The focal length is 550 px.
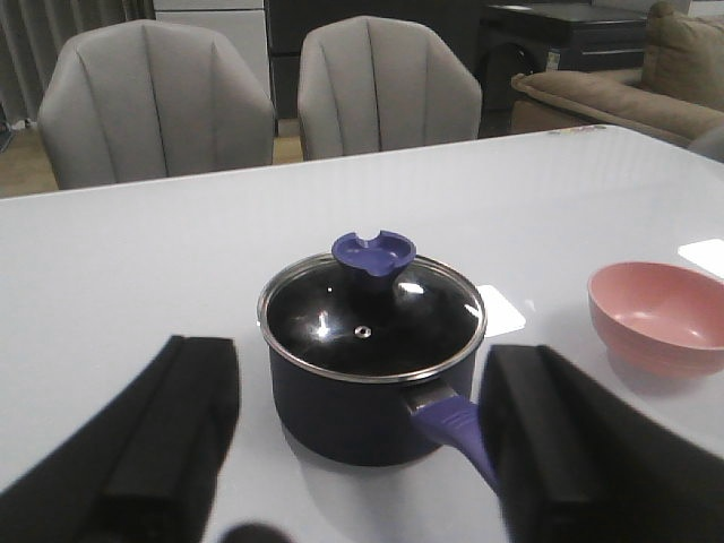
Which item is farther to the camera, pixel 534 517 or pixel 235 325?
pixel 235 325

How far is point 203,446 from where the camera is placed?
87 mm

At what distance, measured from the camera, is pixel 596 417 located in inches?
3.37

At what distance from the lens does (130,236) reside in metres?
0.702

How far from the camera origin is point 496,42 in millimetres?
2238

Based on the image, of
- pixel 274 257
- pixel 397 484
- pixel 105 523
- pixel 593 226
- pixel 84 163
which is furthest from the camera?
pixel 84 163

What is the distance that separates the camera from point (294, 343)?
0.385m

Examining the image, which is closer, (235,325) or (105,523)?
(105,523)

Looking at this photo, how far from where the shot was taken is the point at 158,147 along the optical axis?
128.6 cm

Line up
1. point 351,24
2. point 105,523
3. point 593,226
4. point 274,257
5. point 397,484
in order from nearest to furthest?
point 105,523 → point 397,484 → point 274,257 → point 593,226 → point 351,24

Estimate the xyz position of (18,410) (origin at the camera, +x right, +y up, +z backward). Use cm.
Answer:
(-27.3, -13.0, -44.4)

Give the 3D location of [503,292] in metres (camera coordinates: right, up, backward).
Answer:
(0.151, -0.049, -0.595)

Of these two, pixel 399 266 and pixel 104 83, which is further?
pixel 104 83

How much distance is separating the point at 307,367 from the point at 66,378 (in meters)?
0.244

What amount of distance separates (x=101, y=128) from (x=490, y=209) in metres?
0.872

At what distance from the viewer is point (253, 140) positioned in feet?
4.140

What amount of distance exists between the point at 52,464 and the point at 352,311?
32.7 cm

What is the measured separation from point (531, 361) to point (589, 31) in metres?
2.078

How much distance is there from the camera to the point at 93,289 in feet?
1.956

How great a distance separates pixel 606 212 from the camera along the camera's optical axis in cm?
77.7

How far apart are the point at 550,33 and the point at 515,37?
0.183 meters

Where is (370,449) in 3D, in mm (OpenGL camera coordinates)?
(5, -141, -387)

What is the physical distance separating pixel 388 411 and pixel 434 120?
1139 mm
